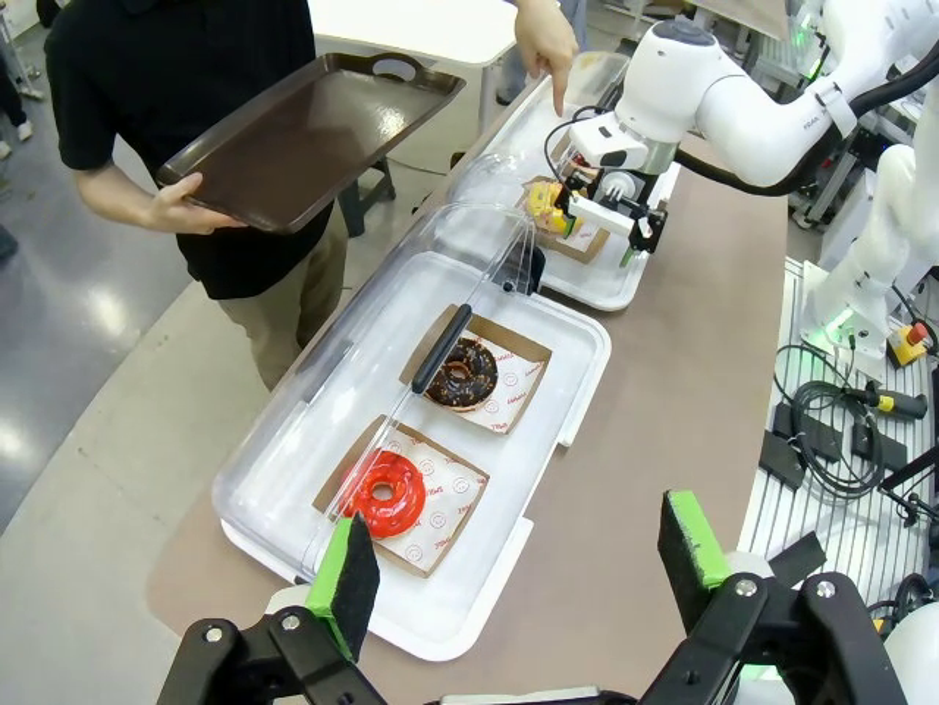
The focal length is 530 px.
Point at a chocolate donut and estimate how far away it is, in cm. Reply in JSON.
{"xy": [464, 382], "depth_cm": 66.0}
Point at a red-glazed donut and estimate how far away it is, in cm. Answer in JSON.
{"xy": [389, 517], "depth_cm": 53.9}
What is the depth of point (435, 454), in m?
0.597
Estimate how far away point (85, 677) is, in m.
1.064
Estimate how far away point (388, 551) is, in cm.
52.3
